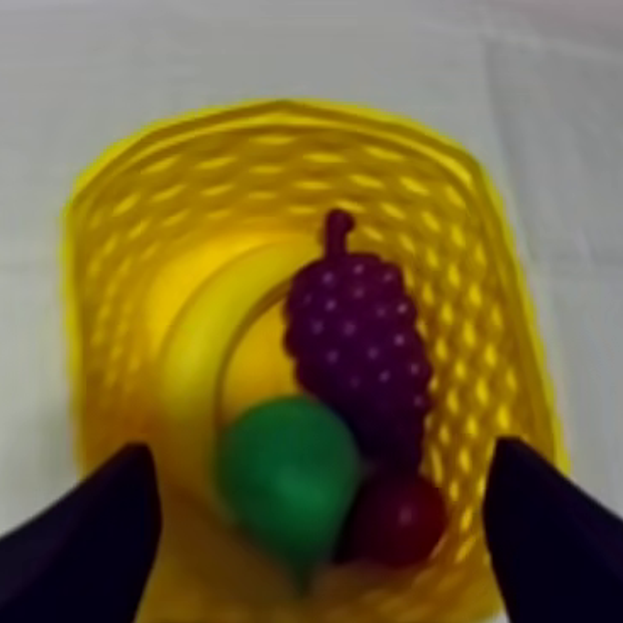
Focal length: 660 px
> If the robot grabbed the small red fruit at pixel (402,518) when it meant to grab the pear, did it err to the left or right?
right
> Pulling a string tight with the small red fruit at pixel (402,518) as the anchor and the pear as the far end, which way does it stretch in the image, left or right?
left
